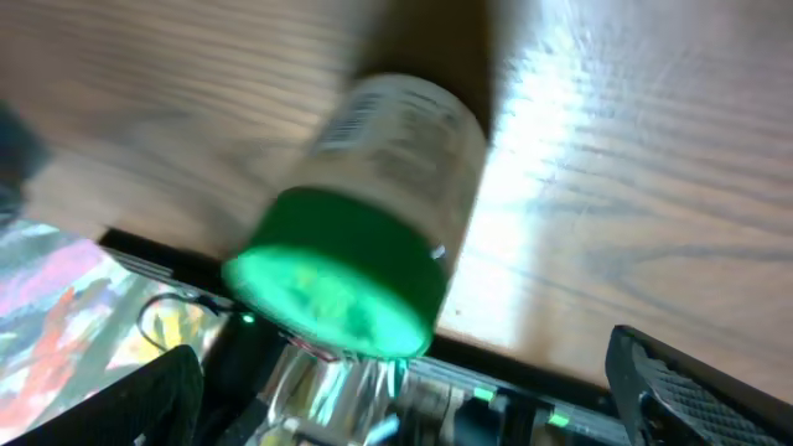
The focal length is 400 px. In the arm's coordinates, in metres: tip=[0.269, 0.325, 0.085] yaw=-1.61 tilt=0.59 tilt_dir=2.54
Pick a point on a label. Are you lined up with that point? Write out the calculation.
Label: pixel (400, 144)
Spot straight below the gripper: (428, 269)
Error right in the picture: about -0.020 m
Error up in the picture: about 0.011 m
Picture right, in the arm's axes = (cos(yaw), sin(yaw)) = (cos(-1.61), sin(-1.61)) = (-0.039, -0.999)
Picture up, in the arm's axes = (-sin(yaw), cos(yaw)) = (0.999, -0.039)
Move = error right * picture right + error up * picture up = -0.020 * (-0.039, -0.999) + 0.011 * (0.999, -0.039) = (0.012, 0.020) m
Target = tip + move = (0.269, 0.325) + (0.012, 0.020) = (0.281, 0.345) m
Length of the move = sqrt(0.012^2 + 0.020^2) = 0.023 m
Lined up (within 0.02 m)? 0.023 >= 0.02, so no
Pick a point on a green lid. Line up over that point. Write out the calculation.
Green lid: pixel (337, 271)
Spot straight below the gripper: (428, 269)
Error right in the picture: about -0.021 m
Error up in the picture: about 0.006 m
Picture right, in the arm's axes = (cos(yaw), sin(yaw)) = (cos(-1.61), sin(-1.61)) = (-0.039, -0.999)
Picture up, in the arm's axes = (-sin(yaw), cos(yaw)) = (0.999, -0.039)
Move = error right * picture right + error up * picture up = -0.021 * (-0.039, -0.999) + 0.006 * (0.999, -0.039) = (0.007, 0.021) m
Target = tip + move = (0.269, 0.325) + (0.007, 0.021) = (0.276, 0.346) m
Length of the move = sqrt(0.007^2 + 0.021^2) = 0.022 m
Lined up before moving (within 0.02 m)? 0.022 >= 0.02, so no
